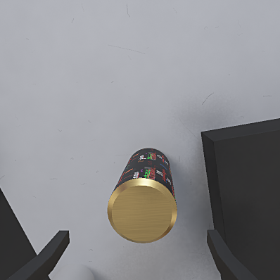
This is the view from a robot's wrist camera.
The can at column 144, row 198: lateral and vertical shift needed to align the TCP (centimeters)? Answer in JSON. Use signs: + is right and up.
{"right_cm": 0.3, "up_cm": 1.6}
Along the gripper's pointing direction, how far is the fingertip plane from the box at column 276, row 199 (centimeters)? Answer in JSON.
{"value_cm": 8.6}
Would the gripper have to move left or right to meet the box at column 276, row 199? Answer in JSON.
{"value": "right"}
